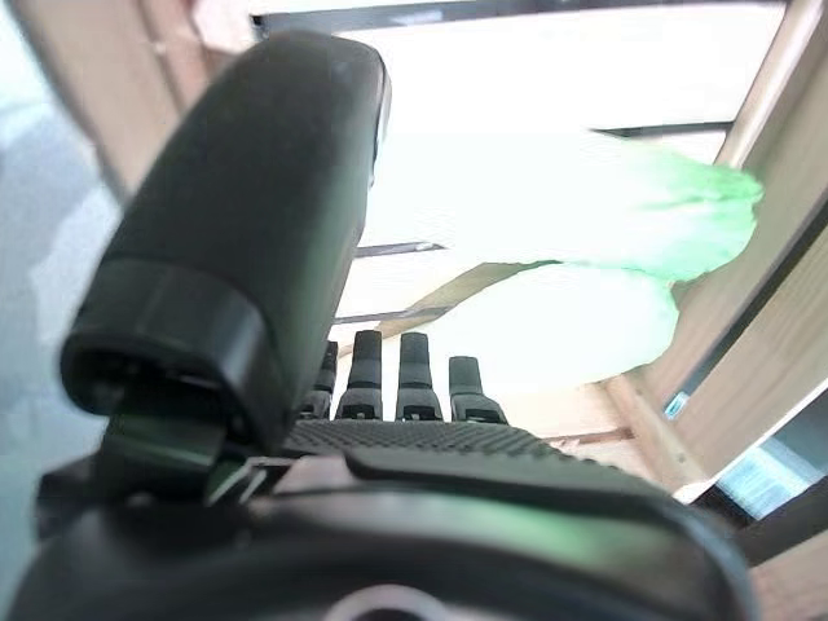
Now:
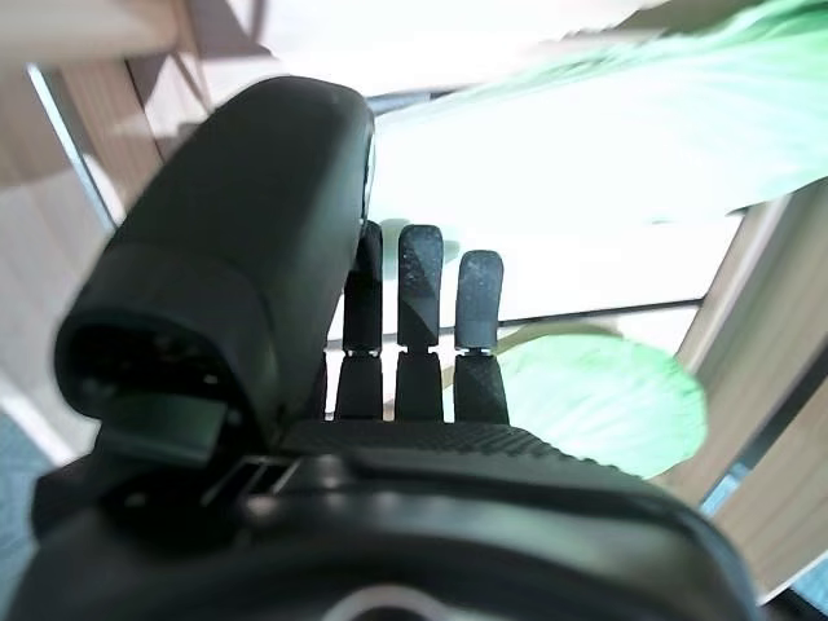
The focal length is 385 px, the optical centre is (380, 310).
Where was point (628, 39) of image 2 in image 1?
out of view
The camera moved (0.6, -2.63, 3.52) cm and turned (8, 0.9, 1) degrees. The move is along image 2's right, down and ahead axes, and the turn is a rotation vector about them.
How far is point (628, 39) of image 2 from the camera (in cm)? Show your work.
Same point in image 1: out of view, so can't triangulate
Estimated depth: about 17.4 cm
